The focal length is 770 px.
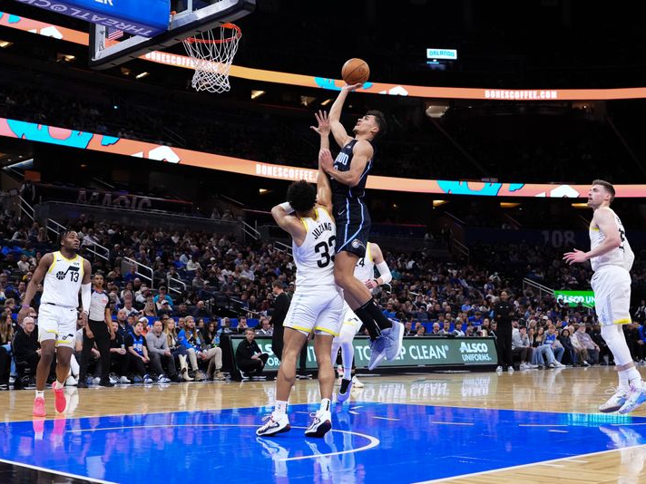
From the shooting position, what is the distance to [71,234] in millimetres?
8031

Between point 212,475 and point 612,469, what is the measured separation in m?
2.33

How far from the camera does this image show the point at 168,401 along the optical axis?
31.4ft

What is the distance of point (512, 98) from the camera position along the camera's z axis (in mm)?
38950

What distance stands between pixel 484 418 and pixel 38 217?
2254 centimetres

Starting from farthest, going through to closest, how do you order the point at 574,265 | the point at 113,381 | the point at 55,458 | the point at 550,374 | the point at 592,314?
1. the point at 574,265
2. the point at 592,314
3. the point at 550,374
4. the point at 113,381
5. the point at 55,458

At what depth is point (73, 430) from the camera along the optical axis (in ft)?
20.9

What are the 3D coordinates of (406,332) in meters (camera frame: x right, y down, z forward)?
(2.06, 2.21, 18.81)

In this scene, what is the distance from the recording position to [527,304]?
28035 mm

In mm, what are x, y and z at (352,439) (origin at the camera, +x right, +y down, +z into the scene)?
(228, 1521, 5919)

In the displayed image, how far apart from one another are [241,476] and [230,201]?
32.5m

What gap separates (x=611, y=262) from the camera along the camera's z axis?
768cm

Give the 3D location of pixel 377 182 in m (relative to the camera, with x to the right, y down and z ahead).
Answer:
(2.64, -2.86, 36.93)

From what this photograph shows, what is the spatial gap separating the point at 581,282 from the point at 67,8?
28442 mm

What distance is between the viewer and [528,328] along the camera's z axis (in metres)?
21.5

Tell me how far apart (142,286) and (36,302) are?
313 cm

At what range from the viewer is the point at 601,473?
4322 mm

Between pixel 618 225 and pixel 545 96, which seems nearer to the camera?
pixel 618 225

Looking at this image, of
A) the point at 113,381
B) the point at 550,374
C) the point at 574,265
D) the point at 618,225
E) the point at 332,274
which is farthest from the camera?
the point at 574,265

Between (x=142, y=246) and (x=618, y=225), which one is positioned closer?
(x=618, y=225)

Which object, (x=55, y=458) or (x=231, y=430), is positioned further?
(x=231, y=430)

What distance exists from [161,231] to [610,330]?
20.1 meters

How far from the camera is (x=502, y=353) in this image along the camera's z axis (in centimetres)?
1889
